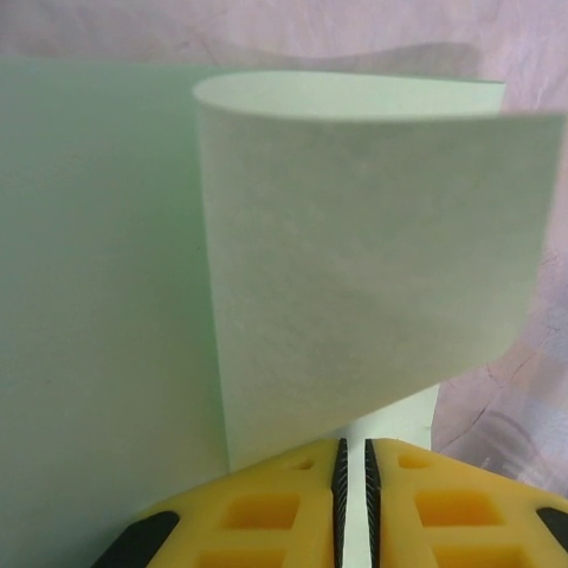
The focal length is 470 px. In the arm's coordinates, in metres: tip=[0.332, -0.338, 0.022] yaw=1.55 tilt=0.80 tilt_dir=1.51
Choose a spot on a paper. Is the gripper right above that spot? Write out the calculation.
Paper: pixel (376, 210)
Going straight down, the gripper lands at: (342, 451)
Gap right in the image: about 0.007 m
Gap up in the image: about 0.050 m
Image right, in the arm's axes = (cos(yaw), sin(yaw)) = (cos(1.55), sin(1.55)) = (0.021, 1.000)
Image up, in the arm's axes = (-sin(yaw), cos(yaw)) = (-1.000, 0.021)
Move = gap right * image right + gap up * image up = 0.007 * (0.021, 1.000) + 0.050 * (-1.000, 0.021) = (-0.050, 0.008) m
Target = tip + move = (0.332, -0.338) + (-0.050, 0.008) = (0.282, -0.330) m
Distance to move = sqrt((-0.050)^2 + 0.008^2) = 0.051 m
Lined up (within 0.02 m)? 0.051 >= 0.02, so no
